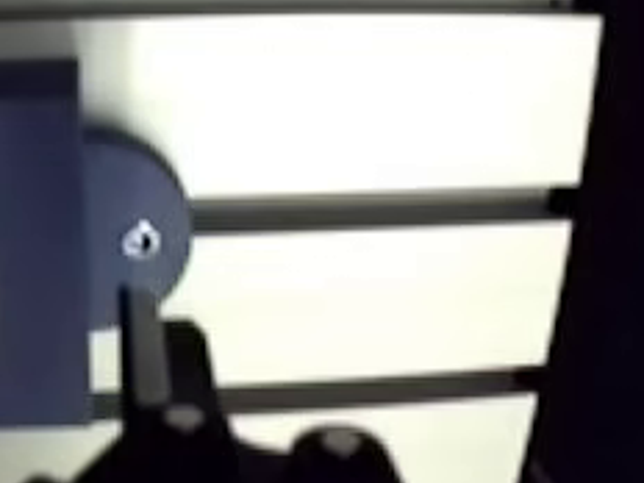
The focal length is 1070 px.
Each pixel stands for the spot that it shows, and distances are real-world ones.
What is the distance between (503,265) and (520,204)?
0.01m

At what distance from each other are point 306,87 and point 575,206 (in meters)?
0.08

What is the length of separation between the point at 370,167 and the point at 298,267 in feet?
0.09

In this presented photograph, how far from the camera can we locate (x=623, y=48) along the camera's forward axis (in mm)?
244

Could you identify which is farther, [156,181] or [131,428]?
[156,181]

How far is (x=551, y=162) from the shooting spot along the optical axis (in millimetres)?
244

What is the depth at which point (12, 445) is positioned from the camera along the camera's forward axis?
0.24m

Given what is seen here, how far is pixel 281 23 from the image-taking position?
0.22 meters

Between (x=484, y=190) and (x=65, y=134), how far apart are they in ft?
0.35

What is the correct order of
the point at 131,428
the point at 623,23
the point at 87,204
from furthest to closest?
the point at 623,23 → the point at 87,204 → the point at 131,428

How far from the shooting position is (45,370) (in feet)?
0.70

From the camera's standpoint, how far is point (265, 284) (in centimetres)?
24.4

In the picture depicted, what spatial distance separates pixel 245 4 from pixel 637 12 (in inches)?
3.72

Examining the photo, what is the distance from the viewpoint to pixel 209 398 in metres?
0.14

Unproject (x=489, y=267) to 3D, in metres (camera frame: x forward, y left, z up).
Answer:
(0.254, -0.041, -0.006)

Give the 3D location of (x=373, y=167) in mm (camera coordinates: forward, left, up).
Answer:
(235, -11, 16)

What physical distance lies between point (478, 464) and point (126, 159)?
13.3 centimetres

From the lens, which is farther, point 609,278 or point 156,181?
point 609,278

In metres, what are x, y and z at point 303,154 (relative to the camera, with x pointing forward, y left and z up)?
(0.230, 0.004, 0.019)

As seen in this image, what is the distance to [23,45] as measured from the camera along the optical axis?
20.7 centimetres

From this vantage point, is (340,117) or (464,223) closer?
(340,117)

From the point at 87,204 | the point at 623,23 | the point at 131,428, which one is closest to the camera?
the point at 131,428

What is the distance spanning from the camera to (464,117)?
0.23 metres
